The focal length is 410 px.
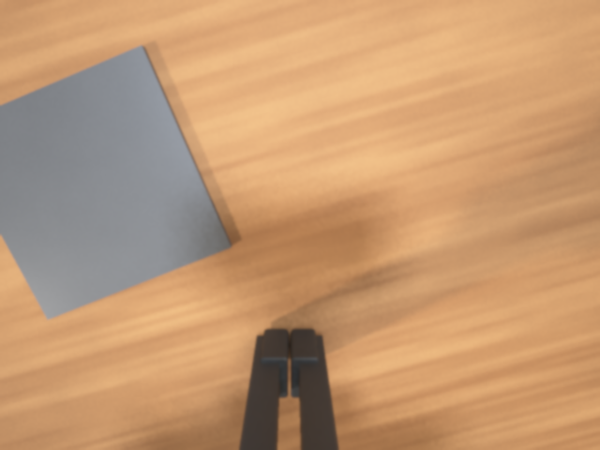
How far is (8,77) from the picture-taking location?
119 mm

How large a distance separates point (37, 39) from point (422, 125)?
0.114 metres

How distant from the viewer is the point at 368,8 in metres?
0.118

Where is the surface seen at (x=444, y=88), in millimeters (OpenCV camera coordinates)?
(43, -40, 122)

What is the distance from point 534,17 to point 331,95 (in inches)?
2.45

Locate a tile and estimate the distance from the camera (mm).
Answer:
(100,186), 123 mm

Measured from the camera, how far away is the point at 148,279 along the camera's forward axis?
5.05 inches

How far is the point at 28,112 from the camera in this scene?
11.8 cm

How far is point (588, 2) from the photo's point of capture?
118 mm

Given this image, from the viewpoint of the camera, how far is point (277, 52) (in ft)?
0.392

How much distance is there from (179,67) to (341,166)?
55mm

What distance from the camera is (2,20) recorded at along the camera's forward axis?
4.58 inches

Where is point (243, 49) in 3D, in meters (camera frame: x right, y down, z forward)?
(-0.016, -0.051, 0.119)

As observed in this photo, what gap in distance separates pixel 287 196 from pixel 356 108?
33mm

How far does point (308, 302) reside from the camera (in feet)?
0.439
